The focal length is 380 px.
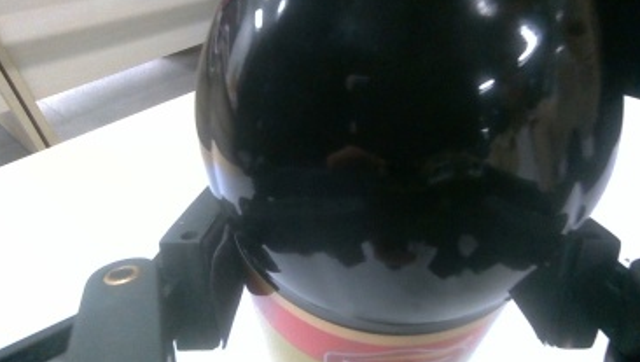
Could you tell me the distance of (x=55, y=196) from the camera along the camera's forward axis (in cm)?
27.0

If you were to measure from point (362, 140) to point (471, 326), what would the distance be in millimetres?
48

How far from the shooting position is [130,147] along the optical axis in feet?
1.13

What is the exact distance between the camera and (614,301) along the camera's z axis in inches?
2.58

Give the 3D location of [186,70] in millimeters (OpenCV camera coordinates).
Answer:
(-585, -484, 1677)

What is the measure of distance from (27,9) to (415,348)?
1.40 metres

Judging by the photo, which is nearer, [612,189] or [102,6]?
[612,189]

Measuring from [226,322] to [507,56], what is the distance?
72 mm

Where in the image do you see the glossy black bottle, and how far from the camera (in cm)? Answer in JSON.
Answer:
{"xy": [410, 128], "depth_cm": 4.7}

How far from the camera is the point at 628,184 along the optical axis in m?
0.28

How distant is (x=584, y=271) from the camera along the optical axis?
0.227 feet

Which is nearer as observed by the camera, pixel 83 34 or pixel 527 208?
pixel 527 208

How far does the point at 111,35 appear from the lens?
1.28 meters

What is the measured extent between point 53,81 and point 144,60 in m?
0.31

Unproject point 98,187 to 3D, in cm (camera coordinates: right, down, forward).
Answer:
(-15.9, 0.5, 27.8)

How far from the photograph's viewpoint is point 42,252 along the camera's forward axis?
0.766 feet

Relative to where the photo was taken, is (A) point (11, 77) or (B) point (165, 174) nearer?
(B) point (165, 174)

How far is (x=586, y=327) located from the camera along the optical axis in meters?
0.07
